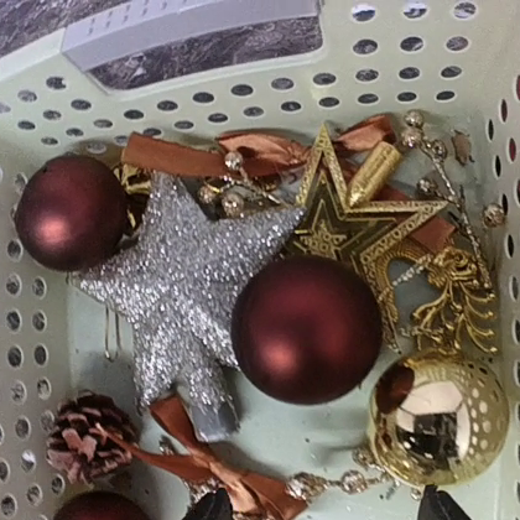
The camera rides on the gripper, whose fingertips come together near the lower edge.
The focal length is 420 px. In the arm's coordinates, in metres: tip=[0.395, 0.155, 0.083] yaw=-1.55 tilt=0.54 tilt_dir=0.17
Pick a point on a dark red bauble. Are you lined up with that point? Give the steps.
Dark red bauble: pixel (306, 325)
Spot straight below the gripper: (342, 444)
Gap right in the image ≈ -0.007 m
Gap up in the image ≈ 0.046 m
Image right, in the arm's axes = (cos(yaw), sin(yaw)) = (cos(-1.55), sin(-1.55)) = (0.021, -1.000)
Image up, in the arm's axes = (-sin(yaw), cos(yaw)) = (1.000, 0.021)
Move = gap right * image right + gap up * image up = -0.007 * (0.021, -1.000) + 0.046 * (1.000, 0.021) = (0.046, 0.008) m
Target = tip + move = (0.395, 0.155) + (0.046, 0.008) = (0.441, 0.163) m
Length of the move = sqrt(0.046^2 + 0.008^2) = 0.047 m
Lined up (within 0.02 m)? 0.047 >= 0.02, so no
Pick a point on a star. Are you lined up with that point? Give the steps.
Star: pixel (175, 284)
Spot straight below the gripper: (342, 444)
Gap right in the image ≈ -0.061 m
Gap up in the image ≈ 0.062 m
Image right, in the arm's axes = (cos(yaw), sin(yaw)) = (cos(-1.55), sin(-1.55)) = (0.021, -1.000)
Image up, in the arm's axes = (-sin(yaw), cos(yaw)) = (1.000, 0.021)
Move = gap right * image right + gap up * image up = -0.061 * (0.021, -1.000) + 0.062 * (1.000, 0.021) = (0.061, 0.062) m
Target = tip + move = (0.395, 0.155) + (0.061, 0.062) = (0.456, 0.217) m
Length of the move = sqrt(0.061^2 + 0.062^2) = 0.087 m
Lined up (within 0.02 m)? 0.087 >= 0.02, so no
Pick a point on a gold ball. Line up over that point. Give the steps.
Gold ball: pixel (438, 426)
Spot straight below the gripper: (342, 444)
Gap right in the image ≈ 0.032 m
Gap up in the image ≈ 0.014 m
Image right, in the arm's axes = (cos(yaw), sin(yaw)) = (cos(-1.55), sin(-1.55)) = (0.021, -1.000)
Image up, in the arm's axes = (-sin(yaw), cos(yaw)) = (1.000, 0.021)
Move = gap right * image right + gap up * image up = 0.032 * (0.021, -1.000) + 0.014 * (1.000, 0.021) = (0.015, -0.032) m
Target = tip + move = (0.395, 0.155) + (0.015, -0.032) = (0.410, 0.123) m
Length of the move = sqrt(0.015^2 + (-0.032)^2) = 0.035 m
Lined up to begin with (within 0.02 m)? 0.035 >= 0.02, so no
